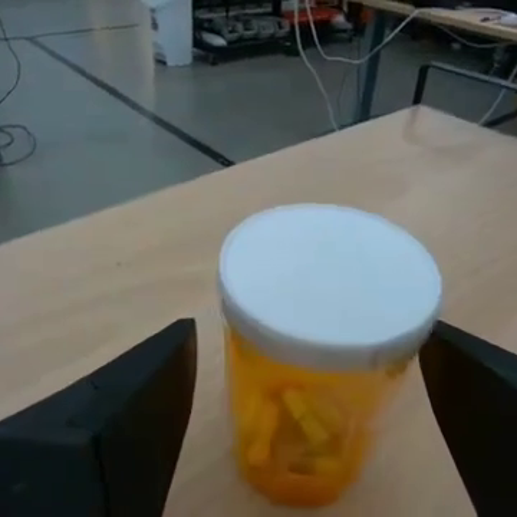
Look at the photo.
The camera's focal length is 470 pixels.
Looking at this frame, how far are the fingertips from the orange bottle @ (x=326, y=352)?
Options: 3.0 centimetres | 7.8 centimetres | 4.9 centimetres
3.0 centimetres
